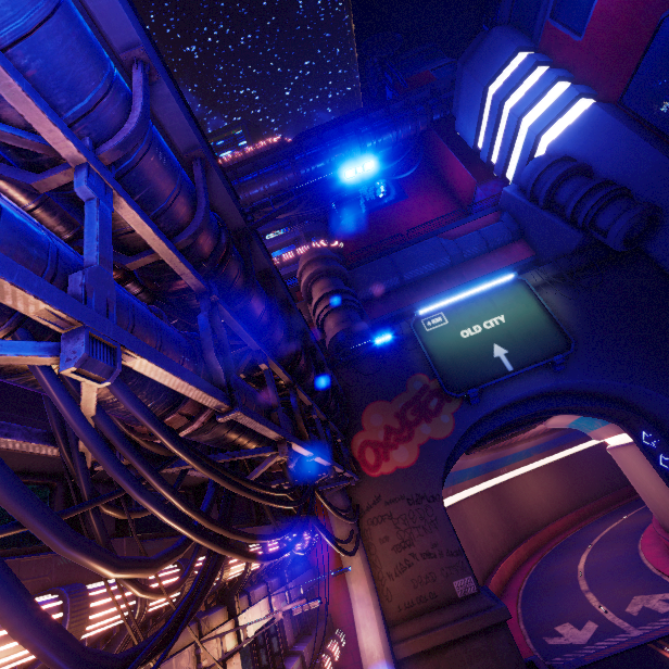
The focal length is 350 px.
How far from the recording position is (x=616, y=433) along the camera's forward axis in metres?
24.3

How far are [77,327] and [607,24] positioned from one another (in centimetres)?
3332

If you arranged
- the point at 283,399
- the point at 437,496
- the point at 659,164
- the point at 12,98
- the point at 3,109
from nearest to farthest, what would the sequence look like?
1. the point at 12,98
2. the point at 3,109
3. the point at 283,399
4. the point at 437,496
5. the point at 659,164

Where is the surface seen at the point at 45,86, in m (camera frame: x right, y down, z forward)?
(-2.91, -2.50, 3.47)

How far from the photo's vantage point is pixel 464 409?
19.7m

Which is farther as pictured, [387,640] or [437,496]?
[437,496]

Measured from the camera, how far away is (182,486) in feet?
36.4

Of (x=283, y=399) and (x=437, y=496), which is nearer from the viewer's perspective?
(x=283, y=399)

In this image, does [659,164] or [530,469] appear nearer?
[659,164]

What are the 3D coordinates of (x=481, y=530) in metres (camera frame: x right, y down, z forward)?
(15.41, 20.52, 36.55)

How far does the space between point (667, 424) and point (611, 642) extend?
11648 mm

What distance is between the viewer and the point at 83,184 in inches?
138

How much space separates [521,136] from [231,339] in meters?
32.0

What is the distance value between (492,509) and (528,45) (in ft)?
149

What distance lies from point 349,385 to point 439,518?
27.5 feet

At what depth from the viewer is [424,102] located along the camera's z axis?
39.2 m

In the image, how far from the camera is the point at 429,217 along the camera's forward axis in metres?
39.5

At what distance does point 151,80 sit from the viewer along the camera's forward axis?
502 cm

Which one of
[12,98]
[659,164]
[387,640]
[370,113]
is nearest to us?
[12,98]

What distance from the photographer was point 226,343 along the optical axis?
5918mm

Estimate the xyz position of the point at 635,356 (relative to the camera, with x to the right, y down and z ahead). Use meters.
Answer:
(16.50, 1.21, 19.24)

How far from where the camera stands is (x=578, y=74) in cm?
2511

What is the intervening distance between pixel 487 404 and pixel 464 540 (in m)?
19.5
